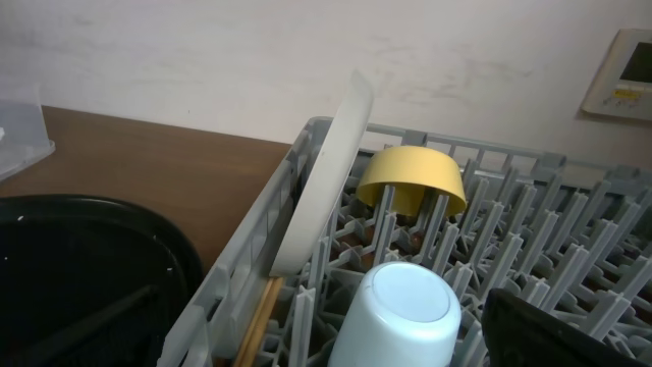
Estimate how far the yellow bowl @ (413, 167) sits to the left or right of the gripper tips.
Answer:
9 centimetres to the right
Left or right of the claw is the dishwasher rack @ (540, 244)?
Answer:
Right
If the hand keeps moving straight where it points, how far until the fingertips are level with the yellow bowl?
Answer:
About 23 centimetres
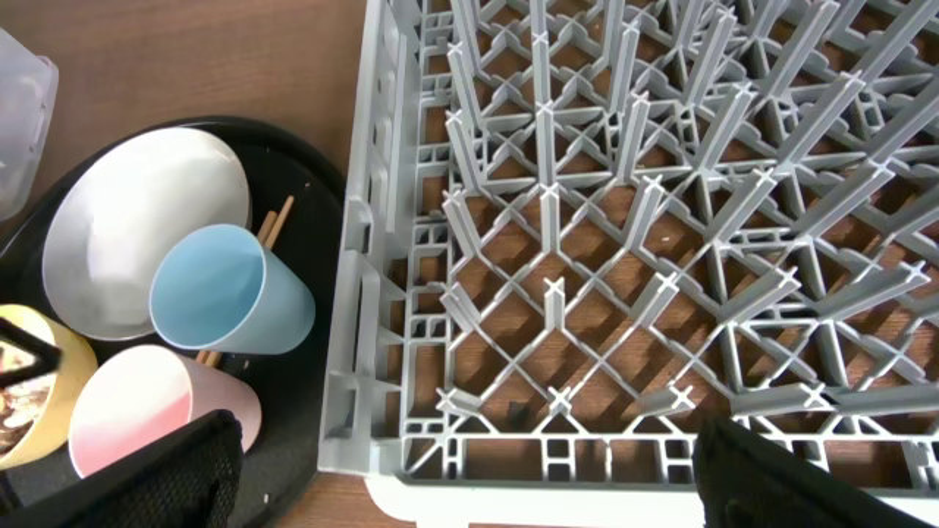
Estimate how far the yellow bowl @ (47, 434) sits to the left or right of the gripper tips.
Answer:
28 centimetres to the left
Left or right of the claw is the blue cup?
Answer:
Left
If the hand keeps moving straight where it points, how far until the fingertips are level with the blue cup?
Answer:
About 21 centimetres
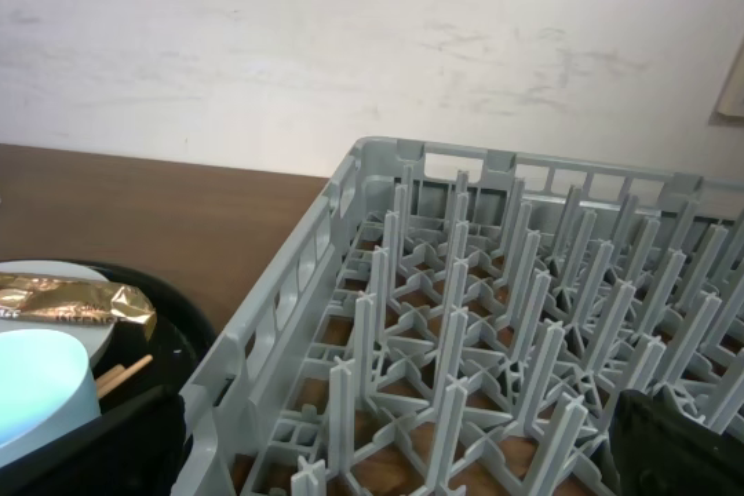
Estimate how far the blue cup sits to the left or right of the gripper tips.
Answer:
18 centimetres to the left
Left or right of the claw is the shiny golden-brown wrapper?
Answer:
Left
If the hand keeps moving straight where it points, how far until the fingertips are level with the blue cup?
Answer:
About 10 centimetres
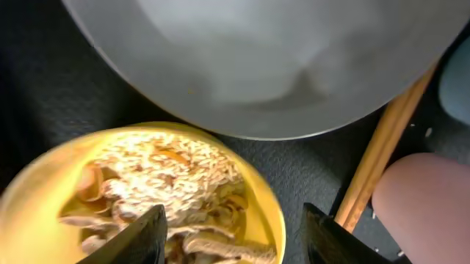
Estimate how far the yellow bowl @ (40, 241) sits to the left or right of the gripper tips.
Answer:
10 centimetres to the left
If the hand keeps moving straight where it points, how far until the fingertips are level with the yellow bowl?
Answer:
About 1 centimetre
